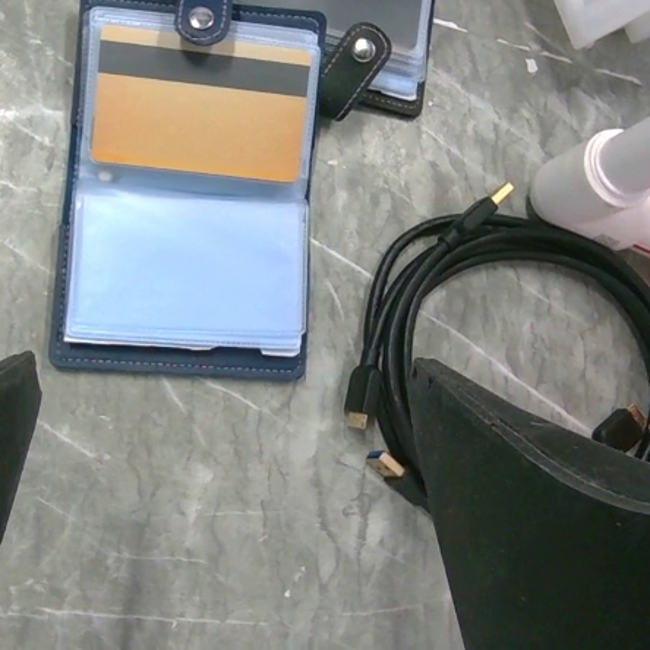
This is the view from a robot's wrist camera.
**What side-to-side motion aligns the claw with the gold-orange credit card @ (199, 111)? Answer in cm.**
Left: 1.3 centimetres

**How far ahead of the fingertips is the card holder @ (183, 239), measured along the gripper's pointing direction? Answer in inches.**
Approx. 4.0 inches

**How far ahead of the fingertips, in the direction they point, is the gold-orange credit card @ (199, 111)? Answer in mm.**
Approx. 143 millimetres

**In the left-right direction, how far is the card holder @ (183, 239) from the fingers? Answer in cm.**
Left: 1.9 centimetres

